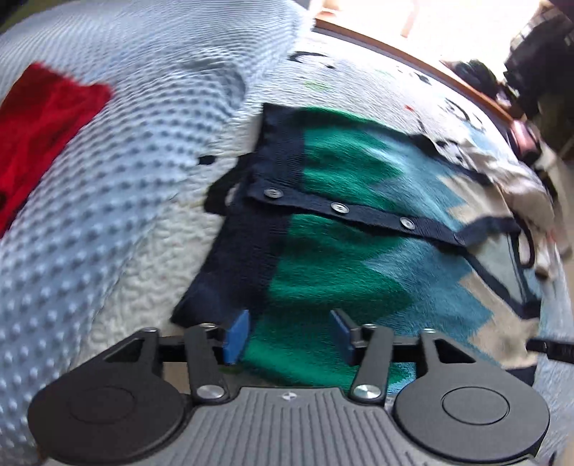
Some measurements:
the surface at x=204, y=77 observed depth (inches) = 13.1
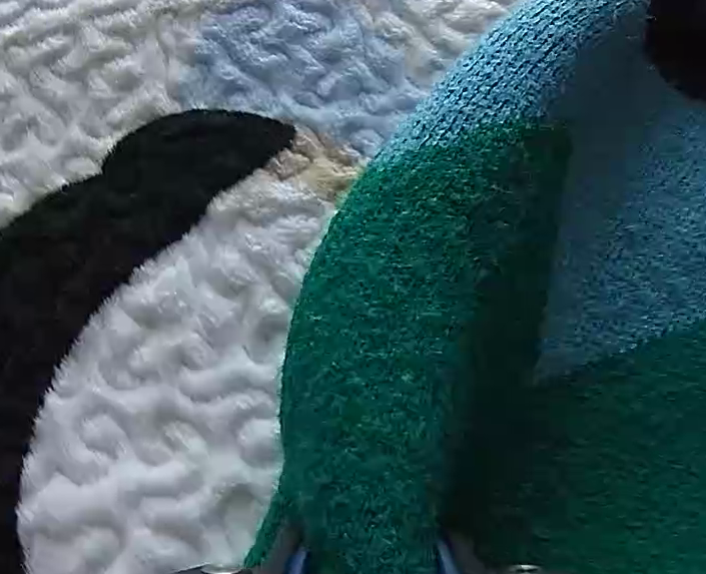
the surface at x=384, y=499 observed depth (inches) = 4.7
